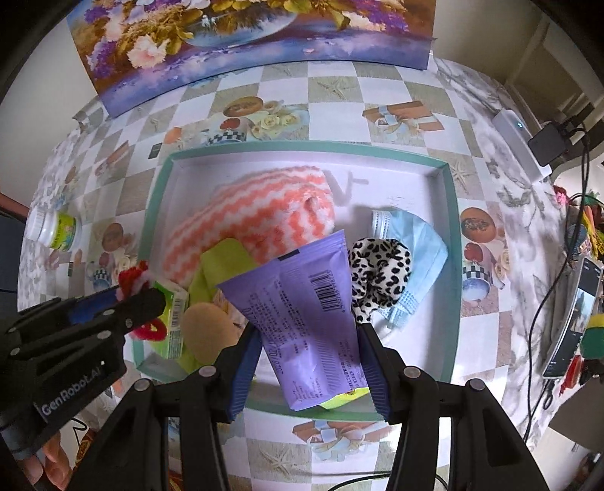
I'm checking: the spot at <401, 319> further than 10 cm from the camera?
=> yes
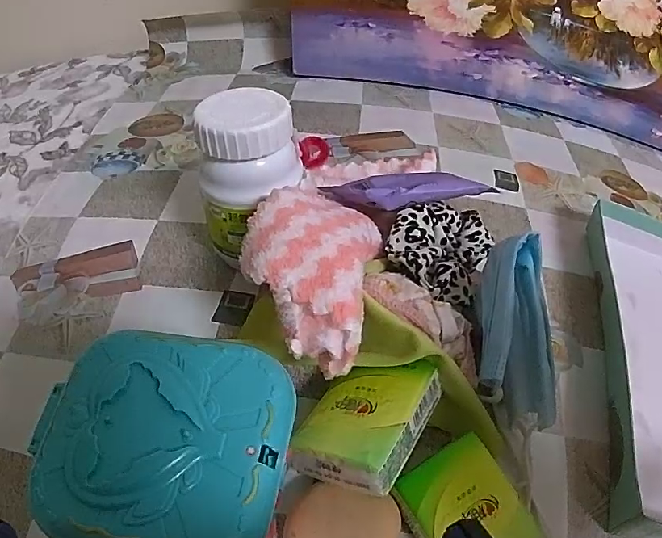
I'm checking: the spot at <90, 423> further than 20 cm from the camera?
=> no
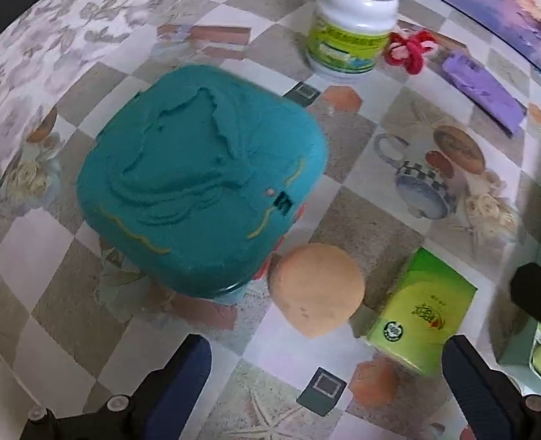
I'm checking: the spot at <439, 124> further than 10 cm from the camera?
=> yes
